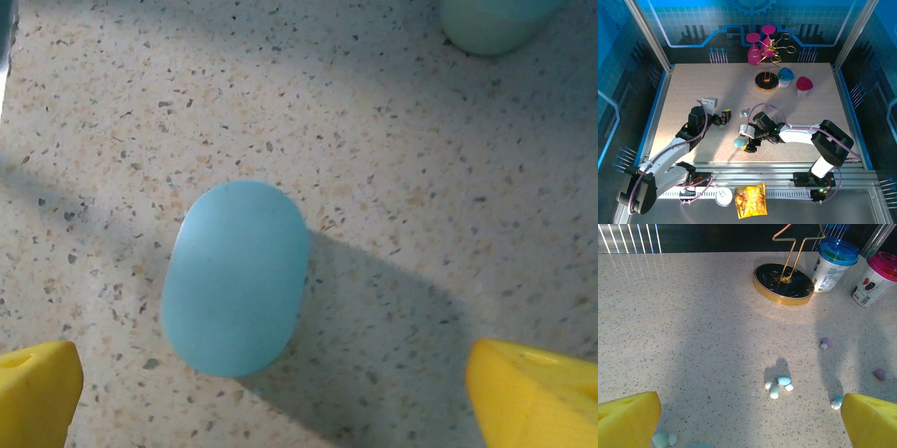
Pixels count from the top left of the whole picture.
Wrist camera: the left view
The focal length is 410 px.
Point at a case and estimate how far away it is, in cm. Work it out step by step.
Location: (236, 278)
Edges: (216, 375), (255, 181)
Apparent size = √((255 - 216)² + (375 - 181)²) = 198 px
Physical size ≈ 5.6 cm
Distance = focal length · physical size / apparent size = 410 · 5.6 / 198 = 11.6 cm
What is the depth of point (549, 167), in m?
0.157
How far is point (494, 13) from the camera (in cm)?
15.1
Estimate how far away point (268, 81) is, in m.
0.170
